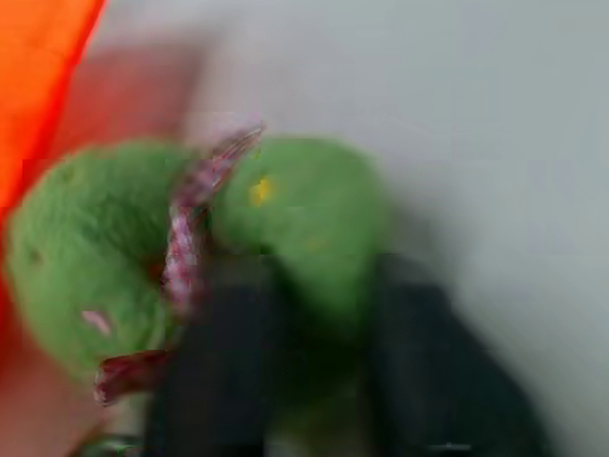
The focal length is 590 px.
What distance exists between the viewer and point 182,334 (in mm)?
72

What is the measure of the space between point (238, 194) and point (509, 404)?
1.97 inches

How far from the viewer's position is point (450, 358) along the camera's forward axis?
0.069 m

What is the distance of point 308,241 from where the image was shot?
0.085 metres

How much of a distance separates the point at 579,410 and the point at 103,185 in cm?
8.2

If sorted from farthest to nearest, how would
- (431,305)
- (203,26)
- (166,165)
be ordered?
(203,26), (166,165), (431,305)

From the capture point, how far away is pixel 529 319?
0.331 feet

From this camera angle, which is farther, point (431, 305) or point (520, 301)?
point (520, 301)

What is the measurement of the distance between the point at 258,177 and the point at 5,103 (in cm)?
6.4

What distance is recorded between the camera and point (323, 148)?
0.096 m

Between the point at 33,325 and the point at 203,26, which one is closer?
the point at 33,325

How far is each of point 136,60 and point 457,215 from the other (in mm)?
98

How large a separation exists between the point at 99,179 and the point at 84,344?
0.027 metres

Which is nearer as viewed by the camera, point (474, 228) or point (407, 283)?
point (407, 283)

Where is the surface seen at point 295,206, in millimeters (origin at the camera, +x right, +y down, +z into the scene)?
(-1, -3, 88)

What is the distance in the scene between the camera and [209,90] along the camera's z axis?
14.9 cm

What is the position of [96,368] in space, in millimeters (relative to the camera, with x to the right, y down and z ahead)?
(-31, 21, 86)

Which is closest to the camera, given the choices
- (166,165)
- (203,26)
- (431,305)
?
(431,305)

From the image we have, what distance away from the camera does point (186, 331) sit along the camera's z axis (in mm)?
72

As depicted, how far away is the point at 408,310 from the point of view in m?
0.074

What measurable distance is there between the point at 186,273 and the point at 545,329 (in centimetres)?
5.9

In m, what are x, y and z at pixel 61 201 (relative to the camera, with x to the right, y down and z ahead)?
(-0.039, -0.004, 0.093)

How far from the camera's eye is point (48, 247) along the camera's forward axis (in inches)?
3.55
